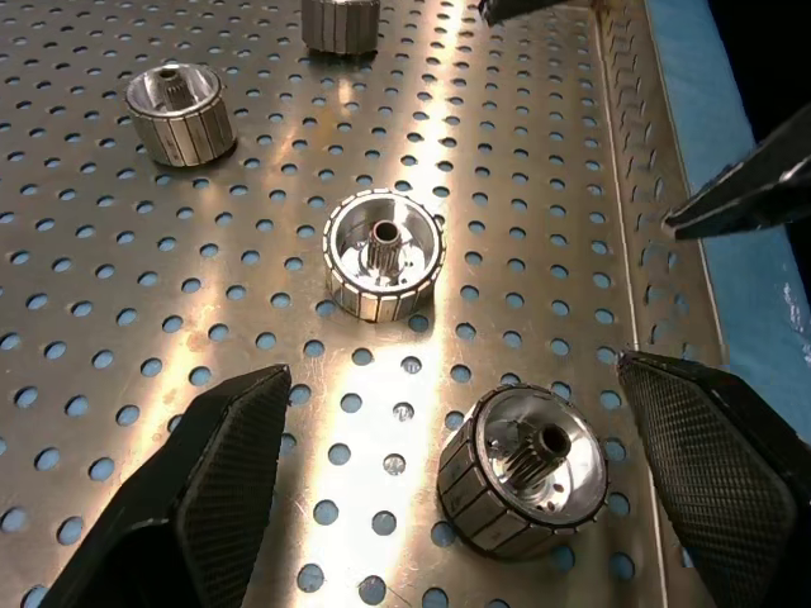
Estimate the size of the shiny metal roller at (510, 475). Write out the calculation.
Real size ≈ 3.8 cm
Edges: (446, 513), (591, 429)
Apparent size = √((591 − 446)² + (513 − 429)²) = 168 px
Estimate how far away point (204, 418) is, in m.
0.075
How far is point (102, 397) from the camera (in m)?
0.131
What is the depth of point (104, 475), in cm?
12.1
